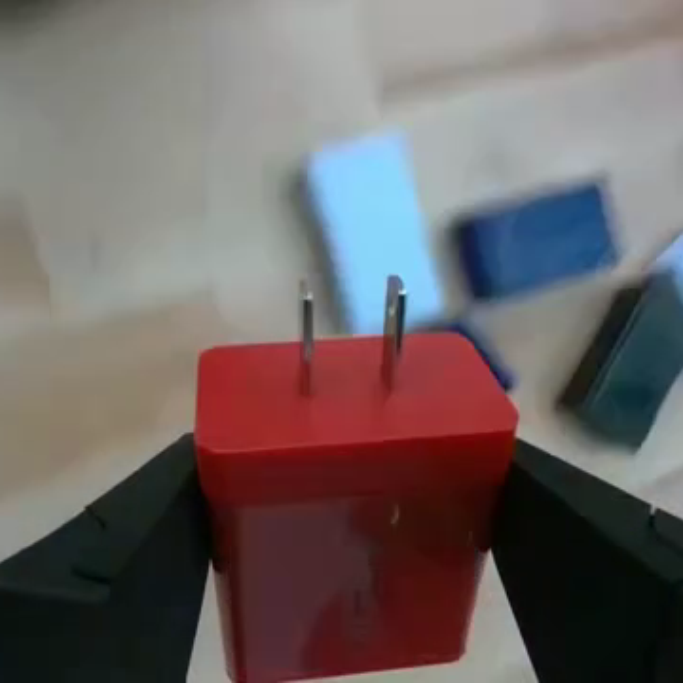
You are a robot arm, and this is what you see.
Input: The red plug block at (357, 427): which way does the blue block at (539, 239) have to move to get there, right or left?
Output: Left.
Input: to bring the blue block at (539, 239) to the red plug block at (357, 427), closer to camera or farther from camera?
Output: Closer.
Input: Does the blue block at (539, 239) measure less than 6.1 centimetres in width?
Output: Yes.
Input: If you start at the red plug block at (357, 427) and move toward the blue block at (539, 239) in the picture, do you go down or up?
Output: Up.
